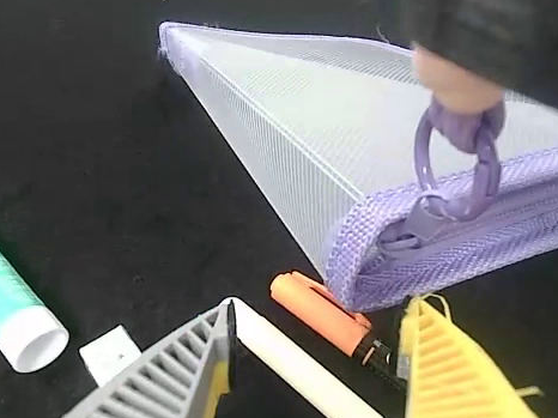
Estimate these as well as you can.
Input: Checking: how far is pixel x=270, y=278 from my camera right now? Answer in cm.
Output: 22.6 centimeters
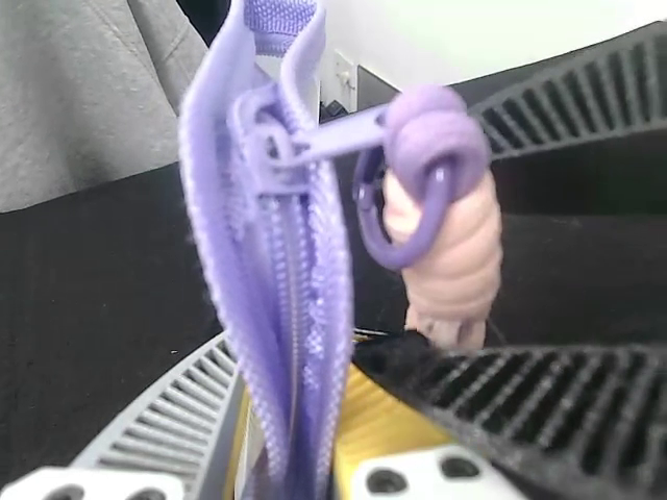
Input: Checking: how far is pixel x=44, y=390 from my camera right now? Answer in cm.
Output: 29.7 centimeters
